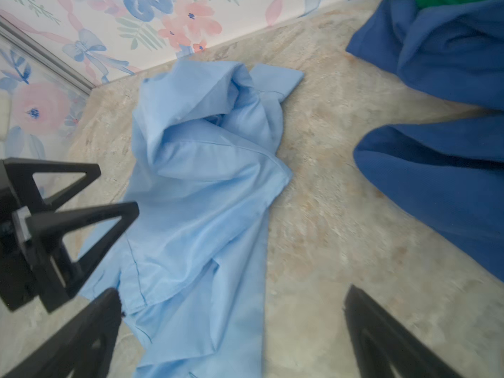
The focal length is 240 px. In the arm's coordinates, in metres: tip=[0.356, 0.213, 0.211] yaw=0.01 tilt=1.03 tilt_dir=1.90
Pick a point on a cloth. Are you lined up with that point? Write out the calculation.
Cloth: pixel (183, 266)
Going straight down, the gripper lands at: (322, 298)
Gap right in the image: about -0.151 m
Gap up in the image: about 0.036 m
Image right, in the arm's axes = (cos(yaw), sin(yaw)) = (cos(0.01), sin(0.01)) = (1.000, 0.010)
Image up, in the arm's axes = (-sin(yaw), cos(yaw)) = (-0.010, 1.000)
Move = gap right * image right + gap up * image up = -0.151 * (1.000, 0.010) + 0.036 * (-0.010, 1.000) = (-0.151, 0.034) m
Goal = tip + move = (0.356, 0.213) + (-0.151, 0.034) = (0.205, 0.247) m
Distance to move = sqrt((-0.151)^2 + 0.034^2) = 0.155 m
Lined up (within 0.02 m)? 0.155 >= 0.02, so no
